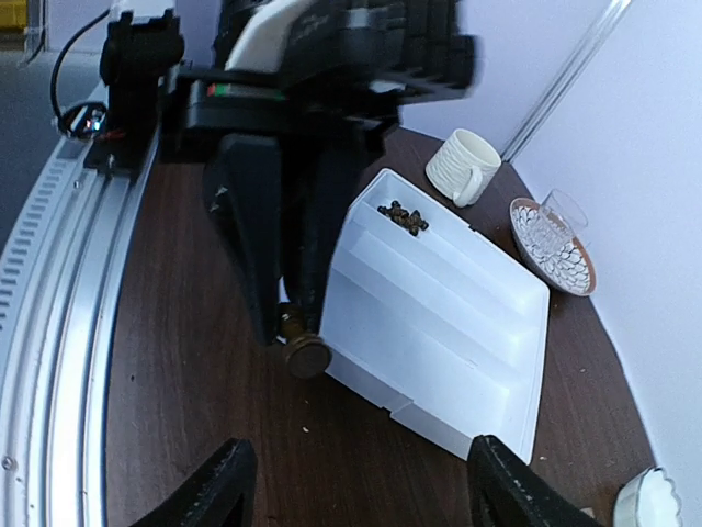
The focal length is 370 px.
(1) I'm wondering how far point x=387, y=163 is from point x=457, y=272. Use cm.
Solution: 22.7 cm.
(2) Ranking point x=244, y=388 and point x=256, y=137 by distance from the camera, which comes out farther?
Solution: Point x=244, y=388.
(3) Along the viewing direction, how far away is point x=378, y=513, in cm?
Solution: 24.8 cm.
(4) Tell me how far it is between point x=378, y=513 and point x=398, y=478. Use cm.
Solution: 3.6 cm.
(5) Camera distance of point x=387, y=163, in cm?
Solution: 56.1 cm.
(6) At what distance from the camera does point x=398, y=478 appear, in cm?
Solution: 27.4 cm.
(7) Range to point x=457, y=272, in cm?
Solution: 42.1 cm.
